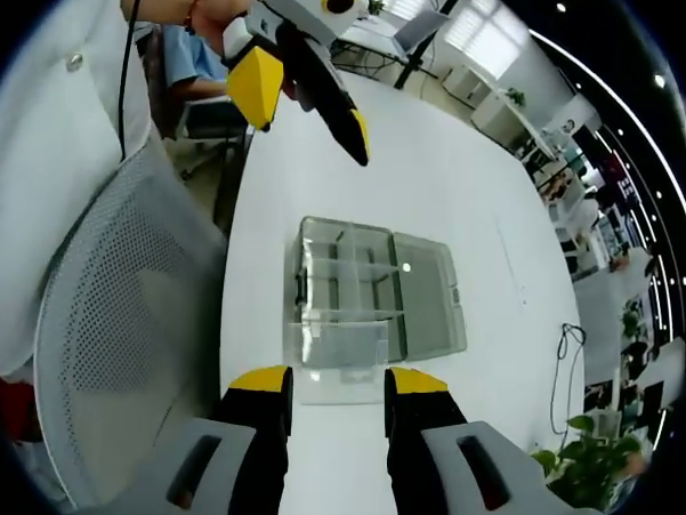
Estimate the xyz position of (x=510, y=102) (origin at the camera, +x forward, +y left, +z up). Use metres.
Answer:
(2.632, -2.769, 2.564)

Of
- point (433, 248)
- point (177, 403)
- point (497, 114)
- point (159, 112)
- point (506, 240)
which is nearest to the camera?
point (177, 403)

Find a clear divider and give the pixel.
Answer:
[340,361]

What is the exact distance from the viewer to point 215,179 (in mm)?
1088

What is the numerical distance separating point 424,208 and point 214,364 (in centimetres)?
41.2

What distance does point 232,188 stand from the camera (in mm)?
1093

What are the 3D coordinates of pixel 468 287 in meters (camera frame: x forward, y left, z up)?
(0.383, -0.221, -0.051)

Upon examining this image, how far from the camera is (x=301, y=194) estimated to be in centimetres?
33.4

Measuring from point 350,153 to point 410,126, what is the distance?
0.480 meters

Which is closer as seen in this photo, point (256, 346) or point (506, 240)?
point (256, 346)

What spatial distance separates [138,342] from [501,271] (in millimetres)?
599

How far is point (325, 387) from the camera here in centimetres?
23.9

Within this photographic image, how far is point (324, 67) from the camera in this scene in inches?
6.13

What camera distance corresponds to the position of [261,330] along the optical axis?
24.2 centimetres

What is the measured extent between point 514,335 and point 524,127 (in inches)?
163.24

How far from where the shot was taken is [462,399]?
0.948 feet

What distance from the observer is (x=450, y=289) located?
1.075ft

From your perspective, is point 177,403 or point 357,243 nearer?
point 177,403
